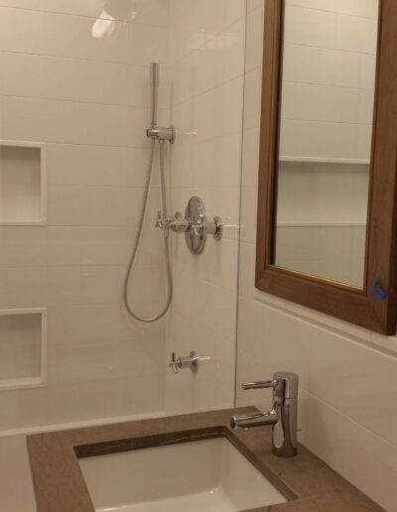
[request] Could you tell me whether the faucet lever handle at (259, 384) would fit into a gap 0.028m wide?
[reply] Yes.
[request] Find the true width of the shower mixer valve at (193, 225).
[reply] 0.19m.
